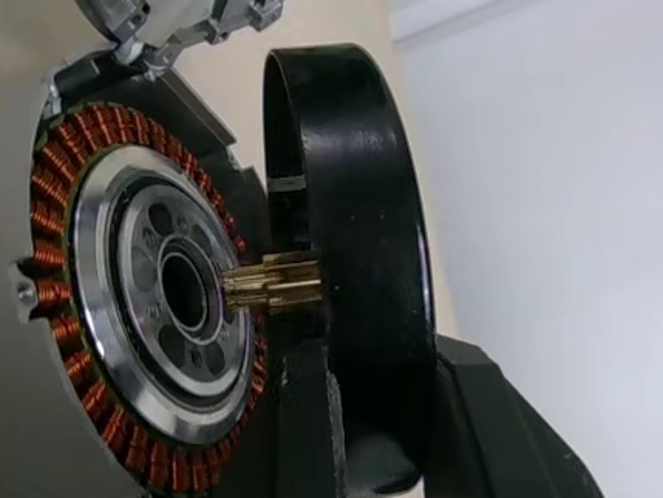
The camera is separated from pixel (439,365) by 84 millimetres.
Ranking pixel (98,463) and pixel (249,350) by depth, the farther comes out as pixel (249,350).
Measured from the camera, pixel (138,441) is 88 millimetres away.
